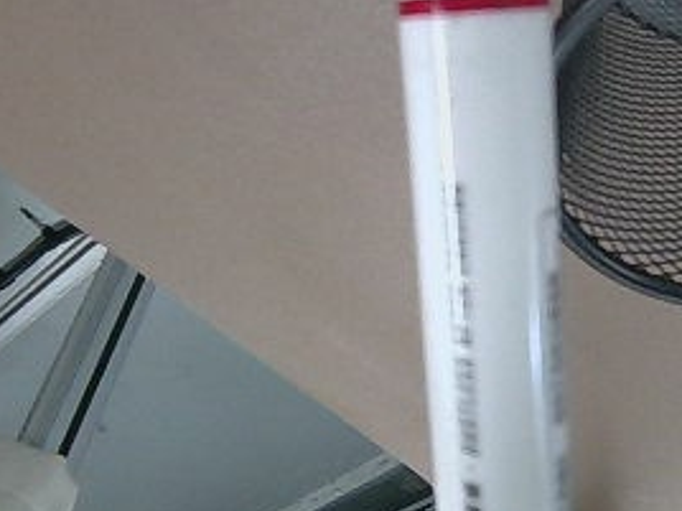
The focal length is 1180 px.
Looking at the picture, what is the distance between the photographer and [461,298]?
0.351 feet

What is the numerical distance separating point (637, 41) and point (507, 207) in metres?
0.23

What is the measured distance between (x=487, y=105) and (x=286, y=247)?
311mm

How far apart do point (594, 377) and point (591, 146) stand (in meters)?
0.17

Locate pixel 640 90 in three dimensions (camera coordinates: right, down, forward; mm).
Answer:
(77, -43, 302)

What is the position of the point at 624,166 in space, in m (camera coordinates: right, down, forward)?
(0.067, -0.021, 0.276)

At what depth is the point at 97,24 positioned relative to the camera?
1.194 feet

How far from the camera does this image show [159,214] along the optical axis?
1.352ft

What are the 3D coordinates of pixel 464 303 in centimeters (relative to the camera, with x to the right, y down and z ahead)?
(1.1, 0.4, 10.7)

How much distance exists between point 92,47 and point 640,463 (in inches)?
9.98

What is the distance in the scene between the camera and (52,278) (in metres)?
1.54

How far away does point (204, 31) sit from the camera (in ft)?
1.18

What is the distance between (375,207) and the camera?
0.39 metres

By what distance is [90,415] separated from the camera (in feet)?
3.77

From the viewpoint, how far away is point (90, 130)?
0.39 meters

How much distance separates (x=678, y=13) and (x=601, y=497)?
0.22m

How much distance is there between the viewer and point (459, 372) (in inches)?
4.30

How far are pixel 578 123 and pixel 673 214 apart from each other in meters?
0.03
